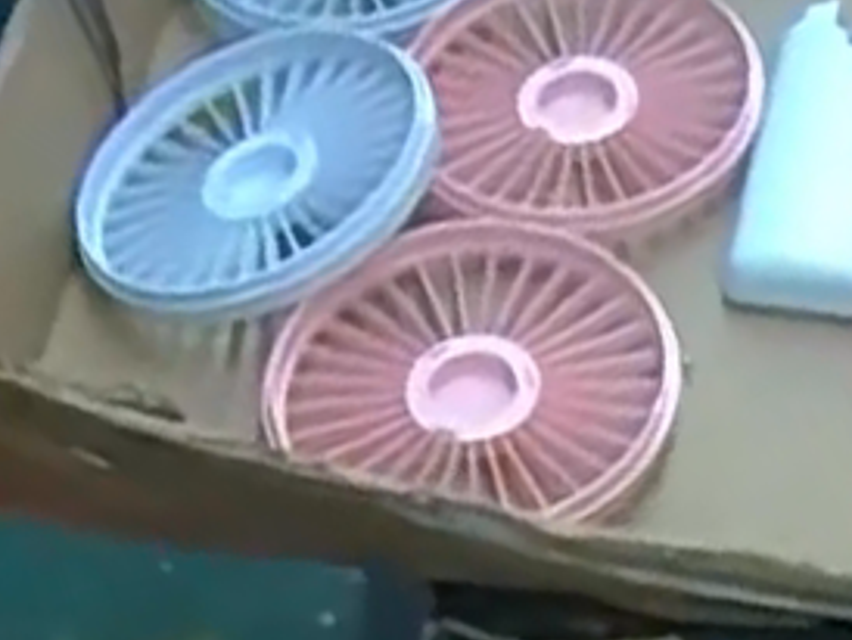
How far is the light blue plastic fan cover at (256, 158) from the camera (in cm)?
49.0
